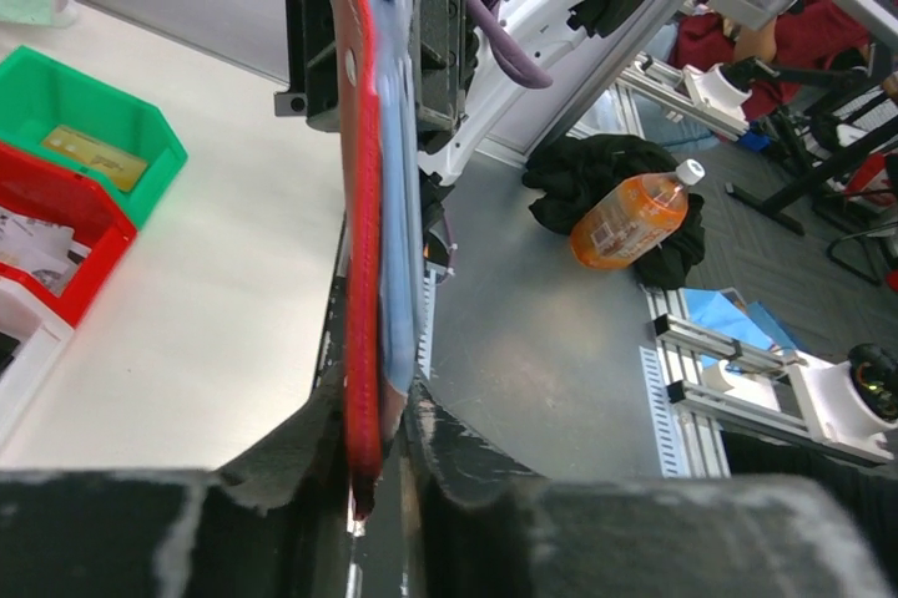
To place the bottle at the box at pixel (33, 96), the robot would have to move it horizontally to the left in the image.
The vertical direction in the picture that takes the box at pixel (33, 96) to the bottle is down.
